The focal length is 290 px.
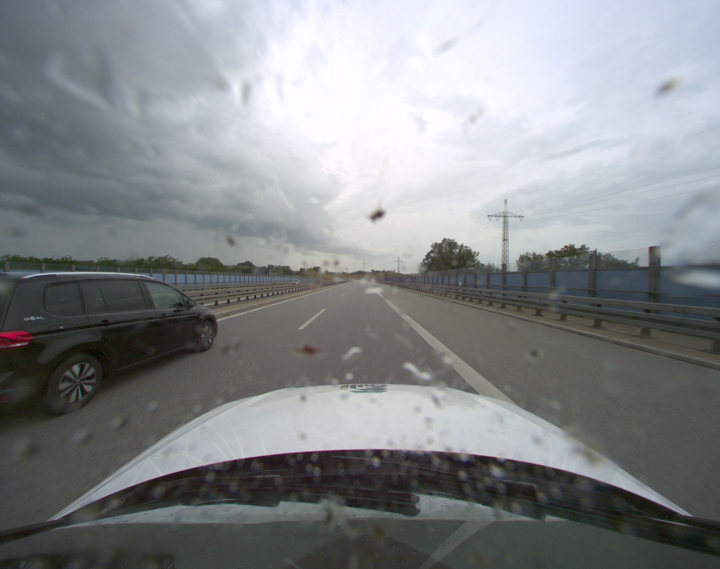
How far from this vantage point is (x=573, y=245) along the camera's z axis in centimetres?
7581

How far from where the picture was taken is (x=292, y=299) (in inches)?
867

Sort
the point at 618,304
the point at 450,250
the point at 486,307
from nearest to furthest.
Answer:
1. the point at 618,304
2. the point at 486,307
3. the point at 450,250

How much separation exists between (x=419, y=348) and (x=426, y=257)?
4282 centimetres

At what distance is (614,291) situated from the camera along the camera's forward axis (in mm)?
8817

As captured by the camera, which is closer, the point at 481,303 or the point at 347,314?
the point at 347,314

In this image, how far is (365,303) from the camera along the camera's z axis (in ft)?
59.7

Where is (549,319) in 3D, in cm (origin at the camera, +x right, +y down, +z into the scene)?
(635, 115, 961)

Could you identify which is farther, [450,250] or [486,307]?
[450,250]

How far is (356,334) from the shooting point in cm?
781

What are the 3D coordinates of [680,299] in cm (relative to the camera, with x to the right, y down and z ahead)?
(789, 37, 706)

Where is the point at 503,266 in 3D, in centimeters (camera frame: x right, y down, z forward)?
(781, -98, 1552)

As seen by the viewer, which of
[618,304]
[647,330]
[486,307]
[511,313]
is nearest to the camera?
[647,330]

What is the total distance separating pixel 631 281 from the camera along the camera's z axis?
27.2 feet

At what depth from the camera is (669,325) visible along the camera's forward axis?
588 centimetres

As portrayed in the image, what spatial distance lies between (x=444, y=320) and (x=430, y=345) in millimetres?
3965

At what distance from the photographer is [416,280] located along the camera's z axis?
1634 inches

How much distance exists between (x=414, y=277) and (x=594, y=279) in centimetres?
3389

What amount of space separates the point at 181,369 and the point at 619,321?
9610mm

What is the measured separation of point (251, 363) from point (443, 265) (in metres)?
41.5

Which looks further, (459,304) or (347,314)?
(459,304)

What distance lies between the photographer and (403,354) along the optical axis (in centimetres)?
582

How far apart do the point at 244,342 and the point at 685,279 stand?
1081 cm
